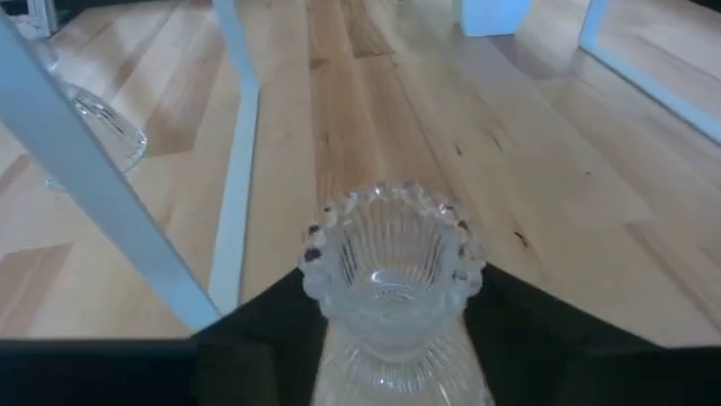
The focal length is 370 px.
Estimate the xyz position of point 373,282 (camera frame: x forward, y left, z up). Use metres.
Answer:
(0.094, -0.003, -0.019)

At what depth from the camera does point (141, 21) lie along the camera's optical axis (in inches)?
18.48

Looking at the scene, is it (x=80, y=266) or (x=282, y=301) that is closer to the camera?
(x=282, y=301)

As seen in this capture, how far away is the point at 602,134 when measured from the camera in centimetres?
23.6

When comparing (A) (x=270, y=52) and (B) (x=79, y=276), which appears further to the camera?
(A) (x=270, y=52)

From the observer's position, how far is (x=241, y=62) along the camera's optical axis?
0.291m

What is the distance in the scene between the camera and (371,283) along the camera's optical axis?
9.4 centimetres

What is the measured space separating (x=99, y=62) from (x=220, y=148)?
9.70 inches

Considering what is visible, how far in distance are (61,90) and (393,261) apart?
0.082 metres

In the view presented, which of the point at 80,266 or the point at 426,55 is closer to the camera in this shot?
the point at 80,266

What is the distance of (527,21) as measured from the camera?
37.3 centimetres

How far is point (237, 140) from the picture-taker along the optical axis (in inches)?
10.27

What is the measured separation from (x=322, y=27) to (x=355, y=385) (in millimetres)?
381

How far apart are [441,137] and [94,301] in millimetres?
217

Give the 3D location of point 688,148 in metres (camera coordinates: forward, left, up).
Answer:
(0.220, -0.199, 0.035)

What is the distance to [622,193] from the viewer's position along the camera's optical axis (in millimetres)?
199

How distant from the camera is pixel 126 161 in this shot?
0.832 feet

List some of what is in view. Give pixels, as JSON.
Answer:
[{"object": "cup", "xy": [338, 327]}]
